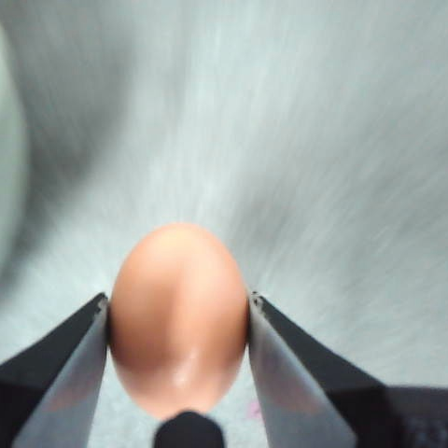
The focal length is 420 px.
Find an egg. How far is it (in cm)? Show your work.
Position in the image: (179, 303)
Edges: (109, 321), (247, 321)
Size in pixels = 247 - 109 = 138 px
True size ≈ 4.0 cm
Distance = focal length × true size / size in pixels = 420 × 4.0 / 138 = 12.2 cm
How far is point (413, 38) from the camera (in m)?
0.244
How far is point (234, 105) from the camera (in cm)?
24.3
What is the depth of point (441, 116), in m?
0.238
